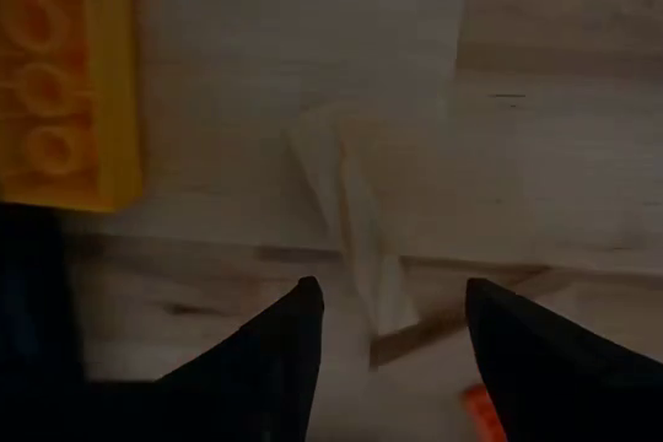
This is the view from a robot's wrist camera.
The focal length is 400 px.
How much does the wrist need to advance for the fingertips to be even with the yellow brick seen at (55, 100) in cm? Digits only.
1.5
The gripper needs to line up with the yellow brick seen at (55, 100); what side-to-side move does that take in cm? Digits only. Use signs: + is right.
-9.3
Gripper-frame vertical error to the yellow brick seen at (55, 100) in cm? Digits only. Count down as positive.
-5.1
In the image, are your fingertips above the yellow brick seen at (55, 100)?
no
